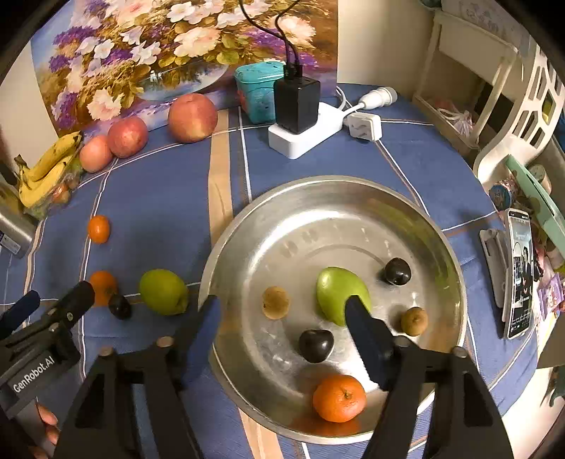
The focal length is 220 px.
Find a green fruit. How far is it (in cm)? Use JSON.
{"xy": [336, 284], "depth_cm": 15.5}
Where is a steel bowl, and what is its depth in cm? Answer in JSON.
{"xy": [309, 225], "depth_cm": 21.1}
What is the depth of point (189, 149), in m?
0.27
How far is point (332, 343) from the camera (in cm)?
15.0
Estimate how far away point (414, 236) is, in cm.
19.0
